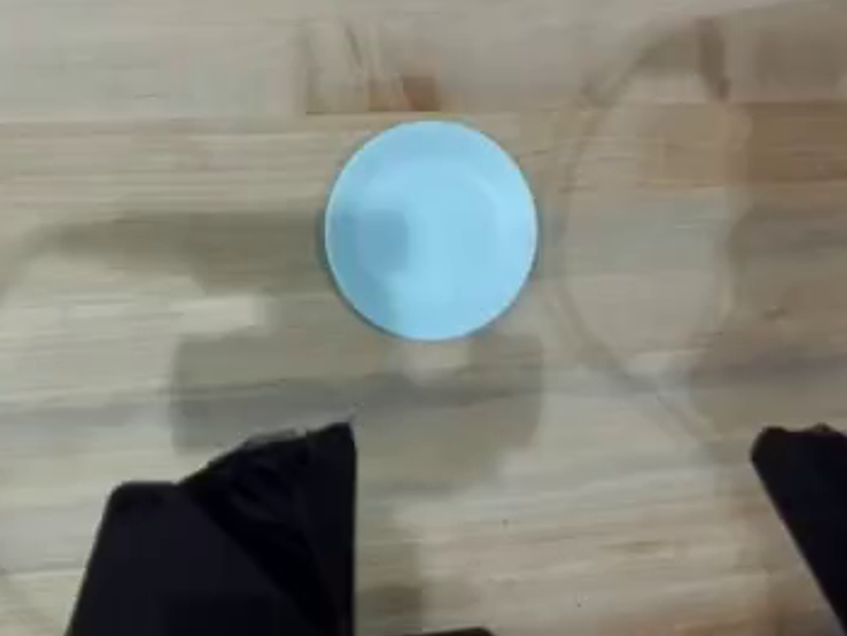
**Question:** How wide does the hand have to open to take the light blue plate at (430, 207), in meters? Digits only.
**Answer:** 0.113

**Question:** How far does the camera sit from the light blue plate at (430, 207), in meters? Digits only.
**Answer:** 0.469

